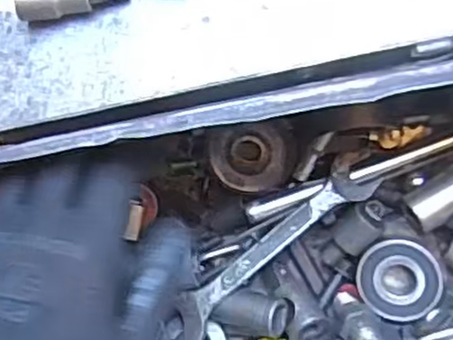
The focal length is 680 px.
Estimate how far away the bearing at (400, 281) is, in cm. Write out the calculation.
Edges: (355, 280), (445, 280)
True size ~ 5.3 cm
Size in the image = 445 - 355 = 90 px
Depth = focal length * true size / size in the image = 680 * 5.3 / 90 = 40.0 cm
